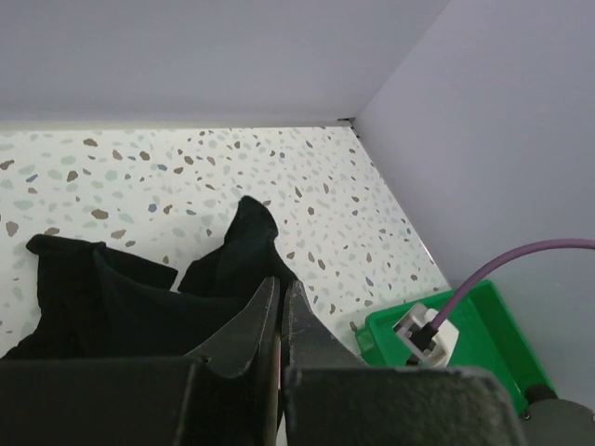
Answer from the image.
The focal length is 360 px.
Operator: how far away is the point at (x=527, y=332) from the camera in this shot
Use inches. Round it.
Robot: Estimated at 29in.
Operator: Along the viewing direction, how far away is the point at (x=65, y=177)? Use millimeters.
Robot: Maybe 499mm.
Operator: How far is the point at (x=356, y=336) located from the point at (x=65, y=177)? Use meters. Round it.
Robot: approx 0.50m
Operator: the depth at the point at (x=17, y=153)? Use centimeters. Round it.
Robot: It's about 48cm away.
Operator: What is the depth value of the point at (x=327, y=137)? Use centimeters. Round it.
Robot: I'd estimate 85cm.
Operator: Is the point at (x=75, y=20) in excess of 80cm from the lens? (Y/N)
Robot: N
